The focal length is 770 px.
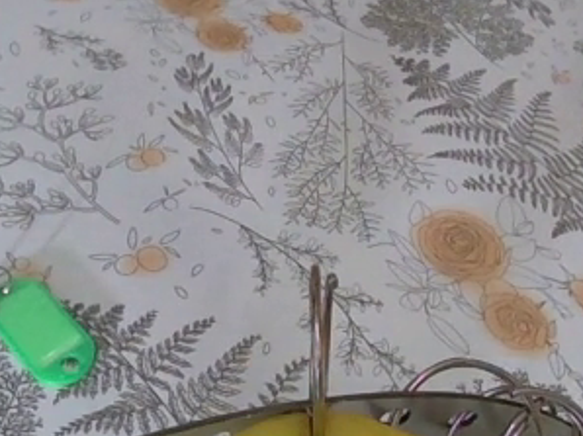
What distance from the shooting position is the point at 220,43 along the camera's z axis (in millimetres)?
405

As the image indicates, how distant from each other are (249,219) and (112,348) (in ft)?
0.27

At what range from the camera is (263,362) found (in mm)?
274

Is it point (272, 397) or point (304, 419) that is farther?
point (272, 397)

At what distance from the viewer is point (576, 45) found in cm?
45.9

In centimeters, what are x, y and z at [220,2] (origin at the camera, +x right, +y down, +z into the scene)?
(-4.1, -12.4, 43.4)

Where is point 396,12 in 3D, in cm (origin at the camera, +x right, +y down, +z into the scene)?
(6.4, -12.5, 45.6)

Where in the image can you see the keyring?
(319, 321)

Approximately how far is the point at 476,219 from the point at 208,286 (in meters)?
0.12

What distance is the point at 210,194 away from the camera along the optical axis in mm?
327

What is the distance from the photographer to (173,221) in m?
0.31

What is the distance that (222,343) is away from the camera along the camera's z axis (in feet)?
0.91

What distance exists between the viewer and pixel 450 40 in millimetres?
443

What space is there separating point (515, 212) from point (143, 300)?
17.1 centimetres

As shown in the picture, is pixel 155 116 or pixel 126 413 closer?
pixel 126 413

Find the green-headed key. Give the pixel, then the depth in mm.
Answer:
(42, 331), 263 mm

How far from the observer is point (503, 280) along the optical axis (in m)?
0.32

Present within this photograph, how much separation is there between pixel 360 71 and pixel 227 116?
0.280ft
